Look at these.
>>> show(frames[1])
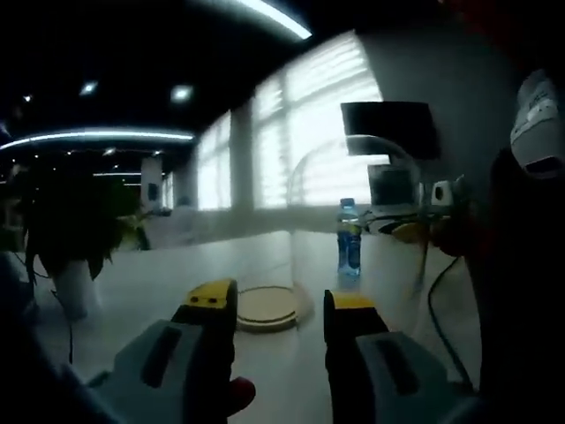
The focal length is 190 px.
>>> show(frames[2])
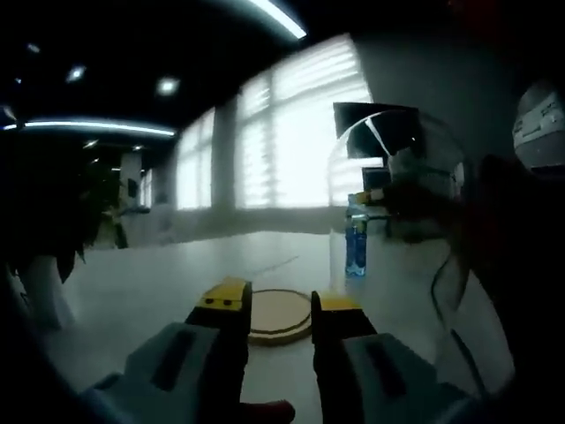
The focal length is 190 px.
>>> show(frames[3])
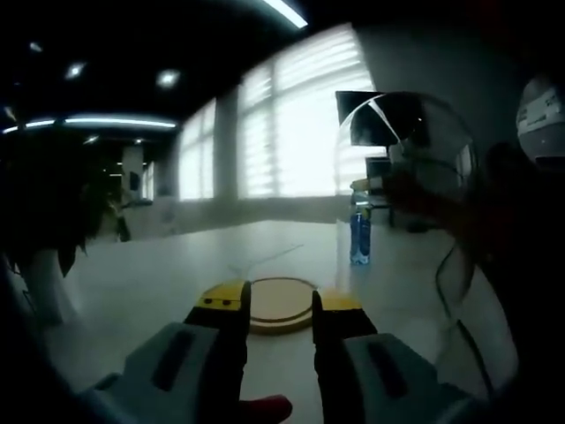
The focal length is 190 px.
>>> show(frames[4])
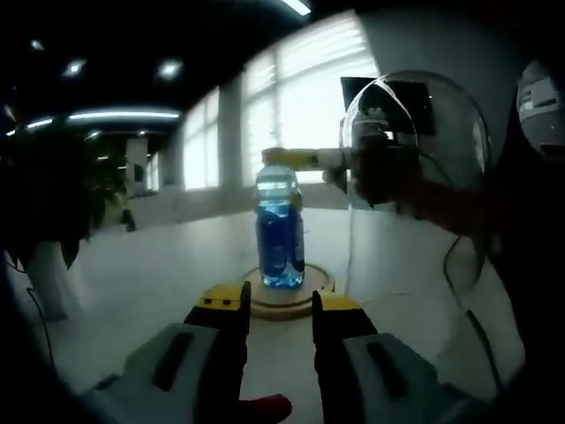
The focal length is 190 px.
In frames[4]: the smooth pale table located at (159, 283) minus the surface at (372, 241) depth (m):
-0.20
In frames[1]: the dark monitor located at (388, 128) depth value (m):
0.96
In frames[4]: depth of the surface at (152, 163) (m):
4.30
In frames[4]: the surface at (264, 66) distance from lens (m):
1.98
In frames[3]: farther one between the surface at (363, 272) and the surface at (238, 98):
surface at (238, 98)
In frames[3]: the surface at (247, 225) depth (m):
1.18
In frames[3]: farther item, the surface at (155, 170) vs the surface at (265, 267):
surface at (155, 170)
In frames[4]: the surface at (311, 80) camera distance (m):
1.60
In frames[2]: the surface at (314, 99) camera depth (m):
1.72
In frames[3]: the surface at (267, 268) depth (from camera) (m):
0.45
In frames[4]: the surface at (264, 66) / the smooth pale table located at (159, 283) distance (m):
2.62
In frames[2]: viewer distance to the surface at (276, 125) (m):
2.04
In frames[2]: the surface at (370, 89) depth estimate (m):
1.32
